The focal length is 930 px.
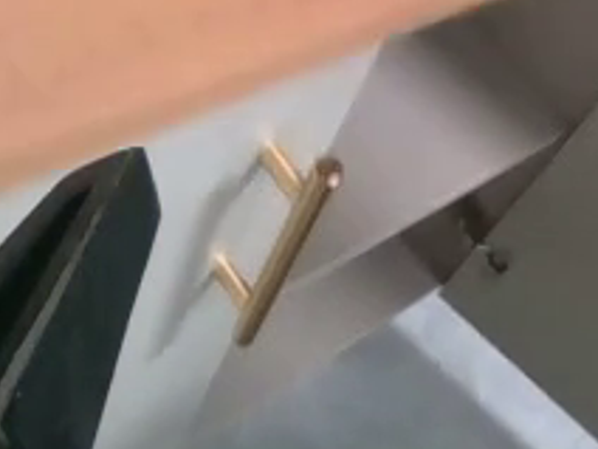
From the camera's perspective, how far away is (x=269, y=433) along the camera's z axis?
100.3cm

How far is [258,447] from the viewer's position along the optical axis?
99.4 centimetres

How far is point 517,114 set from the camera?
0.782 m

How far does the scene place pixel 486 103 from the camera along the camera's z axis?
2.557ft

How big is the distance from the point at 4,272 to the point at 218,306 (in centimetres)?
39.0

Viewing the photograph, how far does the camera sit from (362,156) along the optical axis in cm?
70.9

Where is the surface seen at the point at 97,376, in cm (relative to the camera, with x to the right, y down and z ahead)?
(-2.4, 1.8, 11.5)

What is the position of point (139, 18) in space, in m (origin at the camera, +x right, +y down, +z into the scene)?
(-0.038, -0.051, 0.232)

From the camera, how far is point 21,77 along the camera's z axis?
0.212 metres

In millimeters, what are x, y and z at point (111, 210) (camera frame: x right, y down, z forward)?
(-23, -2, 121)

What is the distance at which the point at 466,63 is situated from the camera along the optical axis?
79.4 cm

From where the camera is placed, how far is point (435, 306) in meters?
1.135

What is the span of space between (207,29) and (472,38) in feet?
2.008

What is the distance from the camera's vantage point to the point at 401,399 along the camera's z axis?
1.071 metres
